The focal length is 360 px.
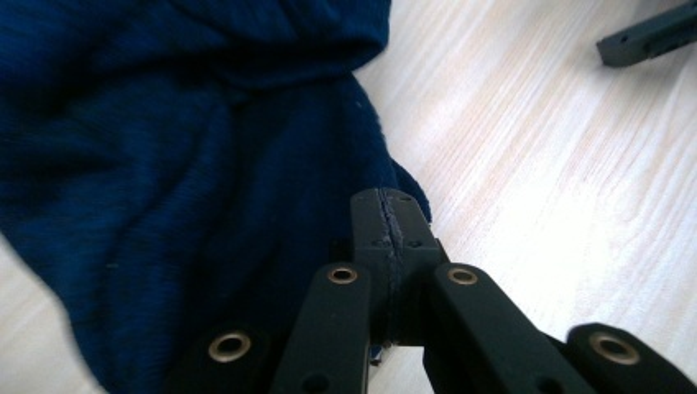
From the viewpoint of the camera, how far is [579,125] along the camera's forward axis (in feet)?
0.624

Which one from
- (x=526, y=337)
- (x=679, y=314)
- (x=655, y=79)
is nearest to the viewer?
(x=526, y=337)

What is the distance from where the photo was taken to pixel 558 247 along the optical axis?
0.169 metres

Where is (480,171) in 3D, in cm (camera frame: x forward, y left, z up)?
(18.2, -6.7, 1.3)

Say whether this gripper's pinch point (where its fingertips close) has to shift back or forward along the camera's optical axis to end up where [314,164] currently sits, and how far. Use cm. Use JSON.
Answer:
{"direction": "forward", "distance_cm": 5.8}

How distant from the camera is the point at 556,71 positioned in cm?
20.1

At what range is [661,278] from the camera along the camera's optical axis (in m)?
0.165

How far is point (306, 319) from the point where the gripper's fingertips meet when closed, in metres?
0.058

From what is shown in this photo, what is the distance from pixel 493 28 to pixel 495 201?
109mm

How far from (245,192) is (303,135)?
1.56 inches

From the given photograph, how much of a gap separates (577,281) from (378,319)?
0.132 m

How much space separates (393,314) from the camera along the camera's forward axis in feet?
0.262

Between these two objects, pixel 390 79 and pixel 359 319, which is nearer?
pixel 359 319

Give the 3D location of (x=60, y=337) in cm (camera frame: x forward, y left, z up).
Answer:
(15.7, 12.8, -6.2)

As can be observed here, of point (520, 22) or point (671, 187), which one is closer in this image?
point (671, 187)

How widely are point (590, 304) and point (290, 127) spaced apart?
16.3 centimetres

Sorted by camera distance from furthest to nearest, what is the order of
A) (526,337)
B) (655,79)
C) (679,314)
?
(655,79), (679,314), (526,337)

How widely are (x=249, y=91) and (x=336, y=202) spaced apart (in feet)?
0.235

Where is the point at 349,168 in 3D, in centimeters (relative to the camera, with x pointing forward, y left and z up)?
(16.7, 0.0, 1.4)

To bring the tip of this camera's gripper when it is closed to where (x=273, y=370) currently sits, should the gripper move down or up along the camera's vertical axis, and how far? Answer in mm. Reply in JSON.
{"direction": "down", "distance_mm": 20}

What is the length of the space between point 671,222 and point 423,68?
0.480 feet

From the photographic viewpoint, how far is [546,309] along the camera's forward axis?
0.160 meters

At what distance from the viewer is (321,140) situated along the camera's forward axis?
0.175 m

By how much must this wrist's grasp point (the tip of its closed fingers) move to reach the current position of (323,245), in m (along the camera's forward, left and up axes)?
(0.049, 0.021, -0.014)

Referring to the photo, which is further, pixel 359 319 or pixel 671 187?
pixel 671 187

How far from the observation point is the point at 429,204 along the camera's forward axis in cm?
17.6

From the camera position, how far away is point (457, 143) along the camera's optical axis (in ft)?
0.613
